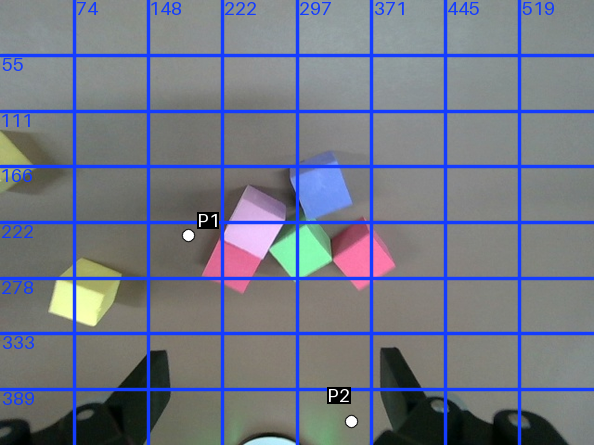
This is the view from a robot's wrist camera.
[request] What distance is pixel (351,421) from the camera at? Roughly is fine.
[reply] 66 cm
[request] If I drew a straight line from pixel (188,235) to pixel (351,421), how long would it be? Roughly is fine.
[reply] 46 cm
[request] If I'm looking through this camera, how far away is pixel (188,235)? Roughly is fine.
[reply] 51 cm
